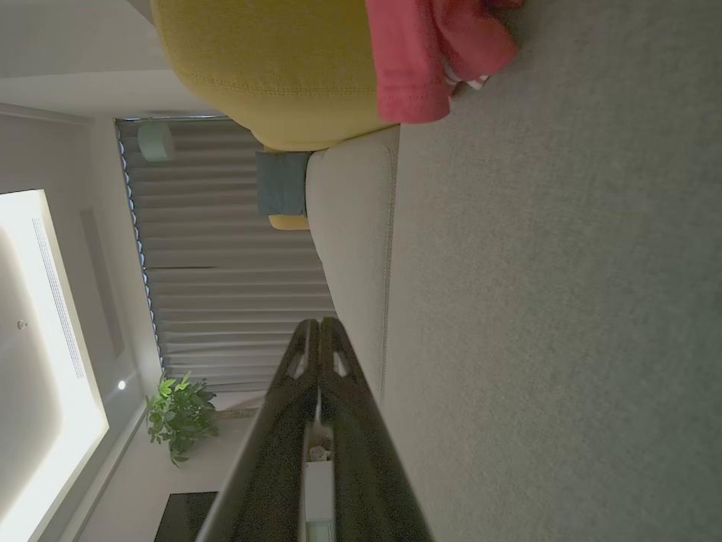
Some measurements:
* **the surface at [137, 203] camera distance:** 348 centimeters
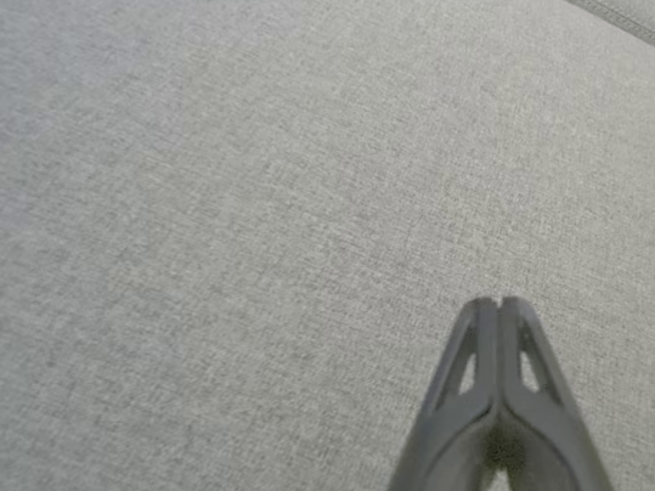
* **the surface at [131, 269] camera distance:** 18 centimeters
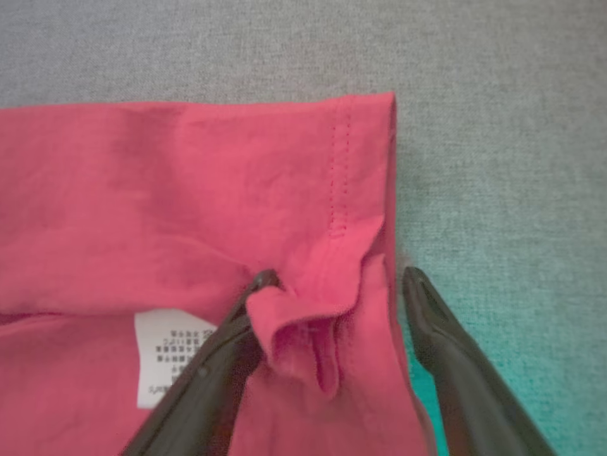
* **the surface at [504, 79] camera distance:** 12 centimeters
